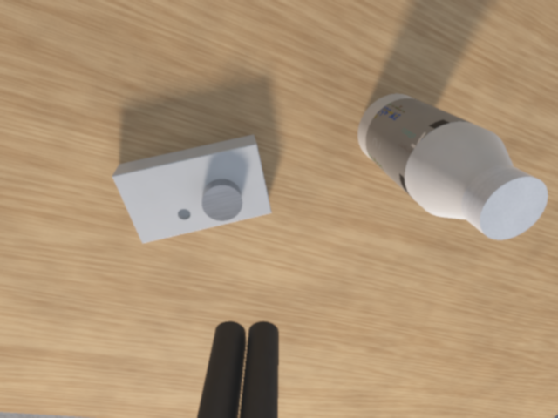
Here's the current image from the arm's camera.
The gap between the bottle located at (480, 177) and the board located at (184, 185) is 0.07m.
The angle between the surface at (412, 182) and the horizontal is 89 degrees.
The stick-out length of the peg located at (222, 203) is 0.01m.
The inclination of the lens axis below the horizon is 60 degrees.
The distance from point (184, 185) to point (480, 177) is 0.16m.
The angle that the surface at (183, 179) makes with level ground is 0 degrees.
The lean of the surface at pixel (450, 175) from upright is 25 degrees.
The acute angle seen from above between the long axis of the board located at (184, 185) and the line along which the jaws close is 10 degrees.
